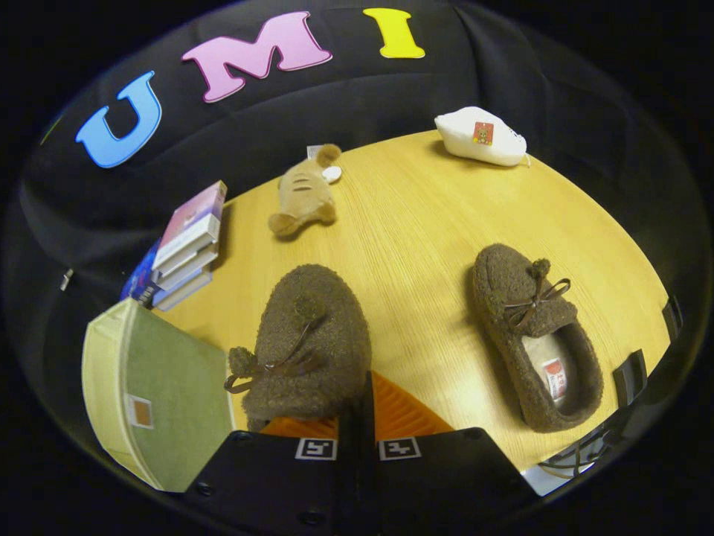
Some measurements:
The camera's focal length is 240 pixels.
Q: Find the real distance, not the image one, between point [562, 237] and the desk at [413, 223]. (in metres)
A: About 0.247 m.
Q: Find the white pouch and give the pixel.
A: [481, 137]
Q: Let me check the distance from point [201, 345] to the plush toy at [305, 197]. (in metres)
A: About 0.306 m.
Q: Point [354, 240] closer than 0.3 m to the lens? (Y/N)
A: N.
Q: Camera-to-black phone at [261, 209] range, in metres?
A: I can't answer that: there isn't a black phone in the photo.
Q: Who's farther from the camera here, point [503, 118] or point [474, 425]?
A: Point [503, 118].
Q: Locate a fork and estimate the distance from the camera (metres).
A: This image doesn't seem to have a fork in it.
